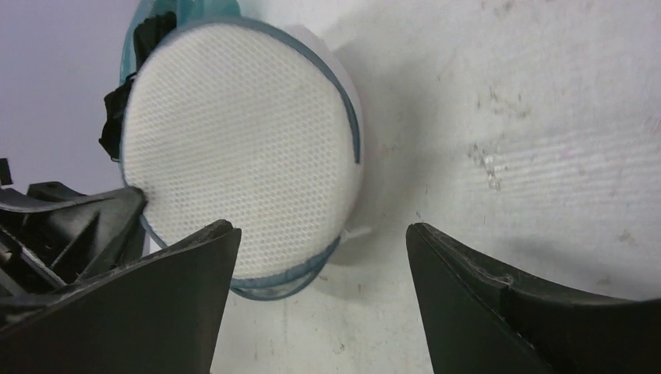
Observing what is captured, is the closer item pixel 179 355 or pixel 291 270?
pixel 179 355

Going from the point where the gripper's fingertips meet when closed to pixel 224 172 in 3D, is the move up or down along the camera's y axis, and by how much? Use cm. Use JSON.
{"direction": "up", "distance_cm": 2.7}

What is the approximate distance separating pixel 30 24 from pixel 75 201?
684mm

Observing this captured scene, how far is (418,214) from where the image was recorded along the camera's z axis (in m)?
0.213

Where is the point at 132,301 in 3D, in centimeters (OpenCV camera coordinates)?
(-4.1, 2.4, 7.1)

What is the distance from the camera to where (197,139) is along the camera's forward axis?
0.682 ft

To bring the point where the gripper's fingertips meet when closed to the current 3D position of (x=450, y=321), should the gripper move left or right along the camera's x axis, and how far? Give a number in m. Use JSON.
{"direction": "right", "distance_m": 0.039}

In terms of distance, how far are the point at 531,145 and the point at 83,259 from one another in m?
0.289

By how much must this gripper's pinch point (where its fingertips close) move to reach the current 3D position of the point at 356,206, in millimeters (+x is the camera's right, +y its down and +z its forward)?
(24, -4, 106)

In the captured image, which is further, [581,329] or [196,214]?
[196,214]

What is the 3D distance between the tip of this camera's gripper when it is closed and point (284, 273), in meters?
0.072

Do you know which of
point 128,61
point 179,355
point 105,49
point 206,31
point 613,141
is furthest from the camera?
point 105,49

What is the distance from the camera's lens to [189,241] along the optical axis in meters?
0.115

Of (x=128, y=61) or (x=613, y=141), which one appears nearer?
(x=613, y=141)

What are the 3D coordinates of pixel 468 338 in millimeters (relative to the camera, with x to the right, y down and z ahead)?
(36, 39, 86)

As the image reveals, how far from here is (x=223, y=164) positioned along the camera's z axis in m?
0.207

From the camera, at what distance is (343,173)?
0.617 feet

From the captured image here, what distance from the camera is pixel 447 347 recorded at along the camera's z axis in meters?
0.103

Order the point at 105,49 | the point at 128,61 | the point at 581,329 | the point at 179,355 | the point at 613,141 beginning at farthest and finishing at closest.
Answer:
1. the point at 105,49
2. the point at 128,61
3. the point at 613,141
4. the point at 179,355
5. the point at 581,329

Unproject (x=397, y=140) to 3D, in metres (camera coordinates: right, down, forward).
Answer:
(0.047, -0.031, 0.229)

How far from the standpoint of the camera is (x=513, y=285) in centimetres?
7.5

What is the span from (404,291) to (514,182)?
3.80 inches

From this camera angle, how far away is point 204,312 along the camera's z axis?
0.111m

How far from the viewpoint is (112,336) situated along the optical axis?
6.4cm

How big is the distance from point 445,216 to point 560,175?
6.3 cm

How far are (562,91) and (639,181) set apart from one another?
0.050 m

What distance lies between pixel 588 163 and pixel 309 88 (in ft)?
0.447
